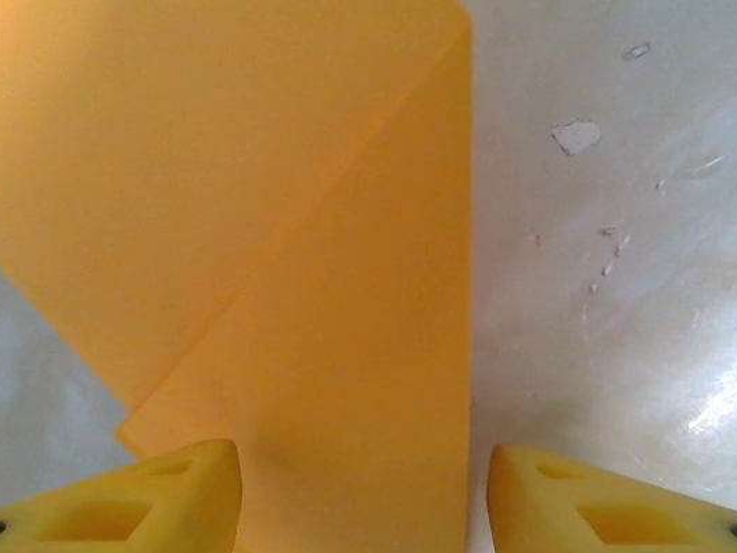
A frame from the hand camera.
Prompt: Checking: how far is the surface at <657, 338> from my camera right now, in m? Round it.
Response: 0.10

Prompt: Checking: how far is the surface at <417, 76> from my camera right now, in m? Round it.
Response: 0.10

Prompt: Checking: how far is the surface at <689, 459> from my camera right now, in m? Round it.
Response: 0.10

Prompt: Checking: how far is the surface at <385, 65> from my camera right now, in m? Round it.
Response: 0.10

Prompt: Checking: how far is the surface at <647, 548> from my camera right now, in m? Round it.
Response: 0.06

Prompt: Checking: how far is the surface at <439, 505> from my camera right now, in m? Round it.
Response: 0.11

